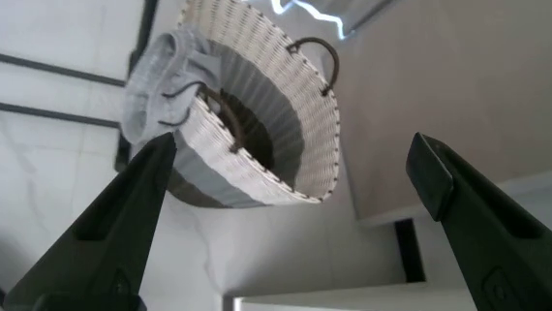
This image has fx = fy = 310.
1. Guess how far point (287, 212) is from the lens. Tell me briefly.
Roughly 1106 mm from the viewpoint.
2. Going by depth from the camera, is point (181, 13) the nearer one relative to point (388, 197)? (Y/N)
Y
3. Depth of point (257, 241) minus depth of point (194, 20)? Tell me briefly.
Looks like 278 mm.
4. How far does the camera sit from point (375, 291)? Tell me briefly.
Approximately 936 mm.
